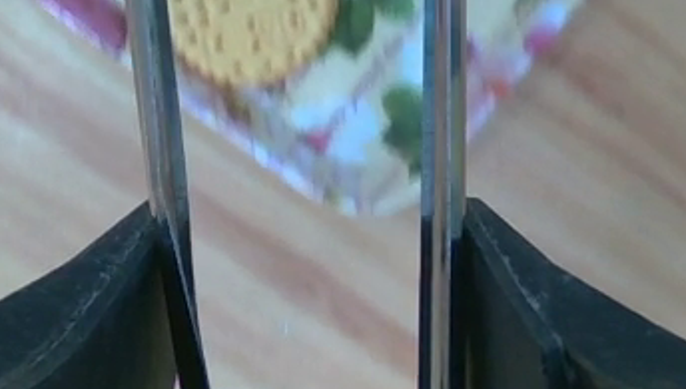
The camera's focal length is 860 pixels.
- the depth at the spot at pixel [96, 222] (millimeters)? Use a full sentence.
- Relative to the camera, the spot at pixel [96, 222] sits at a depth of 261 millimetres.
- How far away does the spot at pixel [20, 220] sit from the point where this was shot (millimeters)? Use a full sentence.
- Measured from the camera, the spot at pixel [20, 220] is 261 millimetres away.
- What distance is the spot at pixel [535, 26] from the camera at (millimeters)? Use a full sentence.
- The estimated depth of the spot at pixel [535, 26] from the camera is 230 millimetres.
